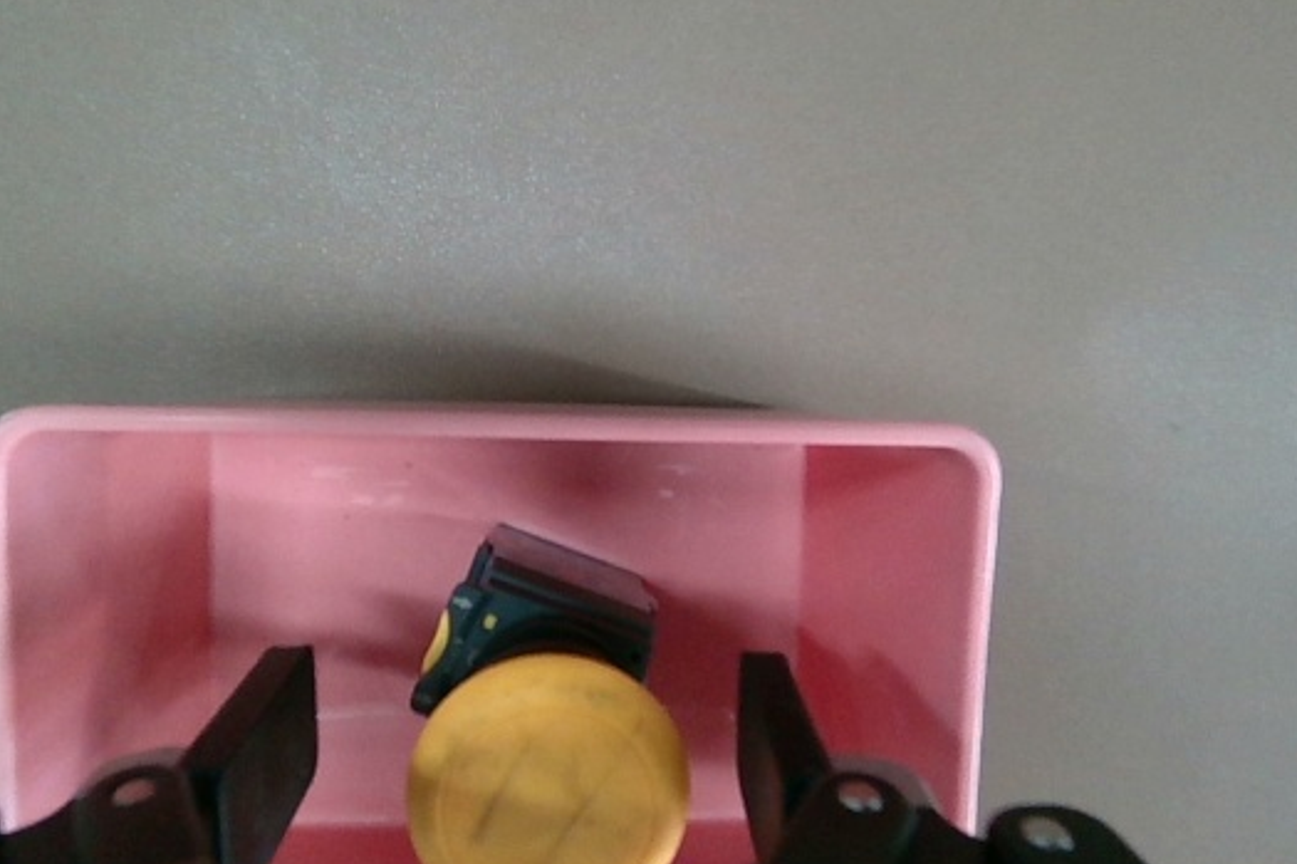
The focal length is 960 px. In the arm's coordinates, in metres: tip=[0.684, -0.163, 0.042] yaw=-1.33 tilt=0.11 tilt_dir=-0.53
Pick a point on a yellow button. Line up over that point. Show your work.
Yellow button: at (545, 790)
Where the gripper would land: (534, 694)
Error right in the picture ≈ 0.000 m
Error up in the picture ≈ 0.002 m
Picture right, in the arm's axes = (cos(yaw), sin(yaw)) = (cos(-1.33), sin(-1.33)) = (0.238, -0.971)
Picture up, in the arm's axes = (-sin(yaw), cos(yaw)) = (0.971, 0.238)
Move = error right · picture right + error up · picture up = 0.000 · (0.238, -0.971) + 0.002 · (0.971, 0.238) = (0.002, 0.000) m
Target = tip + move = (0.684, -0.163) + (0.002, 0.000) = (0.686, -0.163) m
Length of the move = √(0.002² + 0.000²) = 0.002 m
Lined up before the move (within 0.02 m)? 0.002 < 0.02, so yes
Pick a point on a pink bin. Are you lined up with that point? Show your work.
Pink bin: at (493, 427)
Where the gripper would land: (534, 694)
Error right in the picture ≈ -0.006 m
Error up in the picture ≈ 0.049 m
Picture right, in the arm's axes = (cos(yaw), sin(yaw)) = (cos(-1.33), sin(-1.33)) = (0.238, -0.971)
Picture up, in the arm's axes = (-sin(yaw), cos(yaw)) = (0.971, 0.238)
Move = error right · picture right + error up · picture up = -0.006 · (0.238, -0.971) + 0.049 · (0.971, 0.238) = (0.046, 0.017) m
Target = tip + move = (0.684, -0.163) + (0.046, 0.017) = (0.730, -0.146) m
Length of the move = √(0.046² + 0.017²) = 0.049 m
Lined up (within 0.02 m)? 0.049 ≥ 0.02, so no
